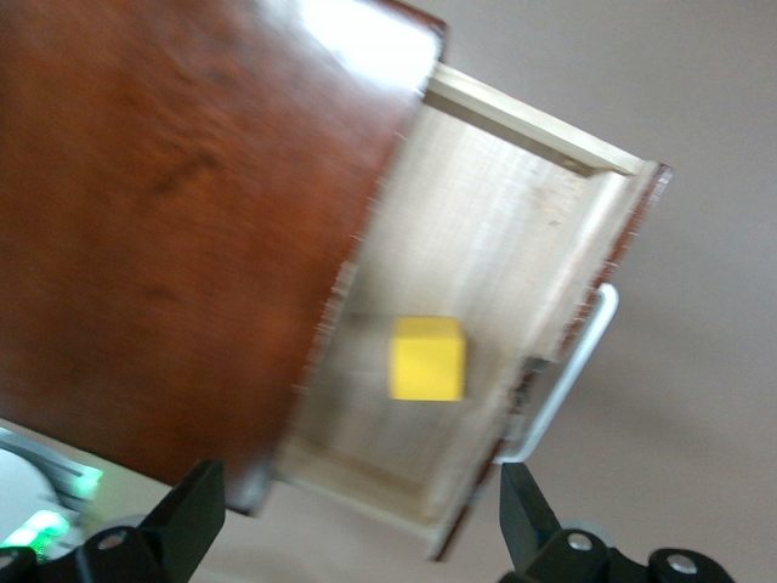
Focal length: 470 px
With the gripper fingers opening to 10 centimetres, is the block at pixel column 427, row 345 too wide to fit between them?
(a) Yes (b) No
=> b
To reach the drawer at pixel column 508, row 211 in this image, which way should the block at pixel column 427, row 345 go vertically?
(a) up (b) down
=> a
